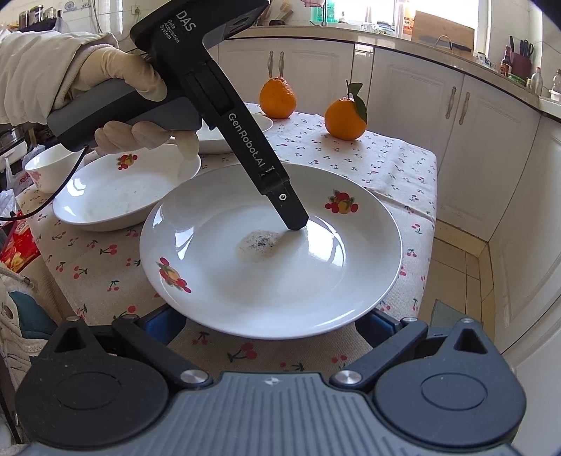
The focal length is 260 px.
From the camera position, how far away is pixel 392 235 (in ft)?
0.491

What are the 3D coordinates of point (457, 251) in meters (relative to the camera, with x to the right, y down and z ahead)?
(0.887, 0.050, 1.021)

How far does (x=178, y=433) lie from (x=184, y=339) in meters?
0.124

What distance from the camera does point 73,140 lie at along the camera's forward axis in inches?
5.35

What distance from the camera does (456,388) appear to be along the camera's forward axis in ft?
0.139

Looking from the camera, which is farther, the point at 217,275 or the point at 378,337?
the point at 217,275

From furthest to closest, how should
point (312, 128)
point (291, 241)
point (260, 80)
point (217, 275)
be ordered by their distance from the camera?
1. point (260, 80)
2. point (312, 128)
3. point (291, 241)
4. point (217, 275)

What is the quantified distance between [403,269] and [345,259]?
8.2 centimetres

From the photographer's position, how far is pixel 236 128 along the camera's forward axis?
0.431ft

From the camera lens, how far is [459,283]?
34.64 inches

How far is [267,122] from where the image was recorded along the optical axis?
1.333 ft

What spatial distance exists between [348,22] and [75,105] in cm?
166.6

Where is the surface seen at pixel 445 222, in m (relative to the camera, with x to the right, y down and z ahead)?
(0.815, -0.084, 1.030)

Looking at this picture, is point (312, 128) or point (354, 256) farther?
point (312, 128)

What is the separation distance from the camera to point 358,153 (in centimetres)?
40.2

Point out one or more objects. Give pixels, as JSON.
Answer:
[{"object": "small bowl", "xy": [49, 168]}, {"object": "red packet", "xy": [18, 242]}]

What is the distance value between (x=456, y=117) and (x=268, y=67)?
88.5cm

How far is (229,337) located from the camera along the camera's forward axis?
0.512 ft
